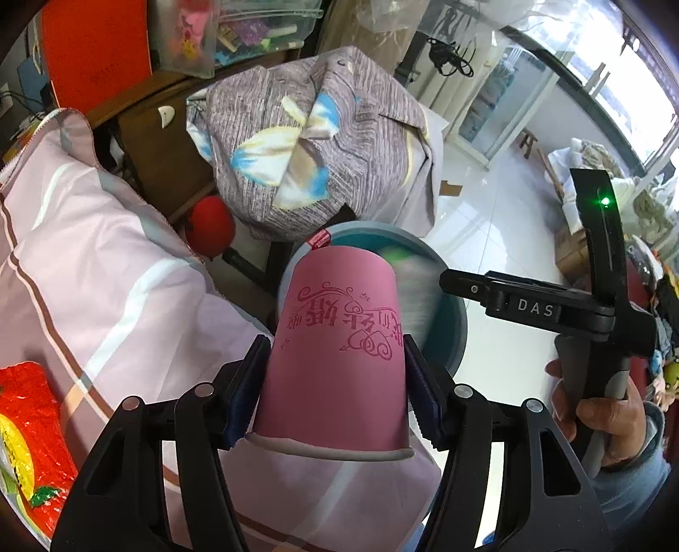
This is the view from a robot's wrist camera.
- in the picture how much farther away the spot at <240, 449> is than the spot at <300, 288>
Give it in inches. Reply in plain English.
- By about 0.9 inches.
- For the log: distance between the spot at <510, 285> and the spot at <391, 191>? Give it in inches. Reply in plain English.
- Around 10.8 inches, point to point.
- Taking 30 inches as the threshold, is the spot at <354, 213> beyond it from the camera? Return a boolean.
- false
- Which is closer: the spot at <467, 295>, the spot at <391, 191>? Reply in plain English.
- The spot at <467, 295> is nearer.
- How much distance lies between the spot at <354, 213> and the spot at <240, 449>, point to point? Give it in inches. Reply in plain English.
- 11.1 inches
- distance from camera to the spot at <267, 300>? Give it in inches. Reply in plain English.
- The depth is 27.8 inches.
